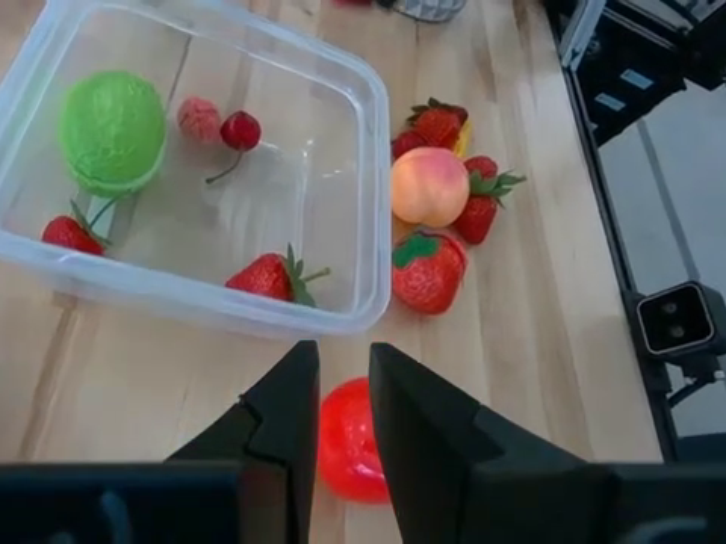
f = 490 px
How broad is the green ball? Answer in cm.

5.0

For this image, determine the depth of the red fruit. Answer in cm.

21.7

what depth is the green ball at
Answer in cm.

22.0

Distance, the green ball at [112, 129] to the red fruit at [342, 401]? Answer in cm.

16.0

